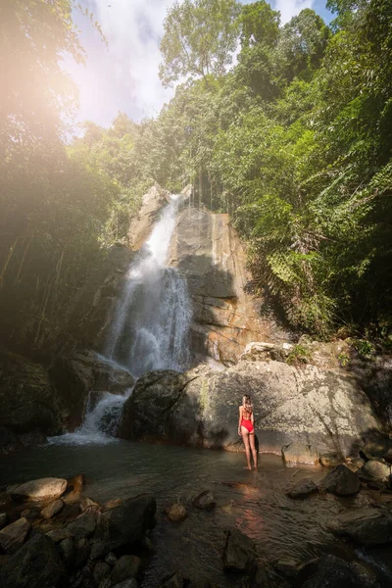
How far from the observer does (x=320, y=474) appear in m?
6.46

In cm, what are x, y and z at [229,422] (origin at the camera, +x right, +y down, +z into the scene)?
(110, 421, 881)

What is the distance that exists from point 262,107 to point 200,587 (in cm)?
3052

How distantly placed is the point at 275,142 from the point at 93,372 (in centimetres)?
1682

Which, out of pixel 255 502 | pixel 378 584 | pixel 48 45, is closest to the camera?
pixel 378 584

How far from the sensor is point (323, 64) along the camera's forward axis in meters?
17.0

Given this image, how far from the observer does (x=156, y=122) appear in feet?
115

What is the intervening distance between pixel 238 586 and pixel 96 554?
1.78 meters

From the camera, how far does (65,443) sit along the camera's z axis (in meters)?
9.38

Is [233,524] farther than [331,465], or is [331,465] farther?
[331,465]

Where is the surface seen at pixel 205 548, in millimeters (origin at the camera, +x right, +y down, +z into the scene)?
(129, 3526, 3742)

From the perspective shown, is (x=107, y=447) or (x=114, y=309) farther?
(x=114, y=309)

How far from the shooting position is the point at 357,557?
11.7 feet

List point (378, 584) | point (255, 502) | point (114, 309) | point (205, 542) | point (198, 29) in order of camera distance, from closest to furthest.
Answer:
point (378, 584) < point (205, 542) < point (255, 502) < point (114, 309) < point (198, 29)

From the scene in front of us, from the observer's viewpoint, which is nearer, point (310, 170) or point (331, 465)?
point (331, 465)

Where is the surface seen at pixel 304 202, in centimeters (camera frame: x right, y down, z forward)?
(602, -509, 1500)

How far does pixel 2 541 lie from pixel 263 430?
6945 millimetres

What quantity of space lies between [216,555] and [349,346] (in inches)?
353

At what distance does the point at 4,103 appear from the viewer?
8656 millimetres

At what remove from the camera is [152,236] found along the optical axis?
28.0 metres

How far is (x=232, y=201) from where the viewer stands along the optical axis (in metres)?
26.3

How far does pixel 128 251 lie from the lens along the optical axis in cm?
2336

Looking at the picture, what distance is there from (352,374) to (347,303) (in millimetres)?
3755
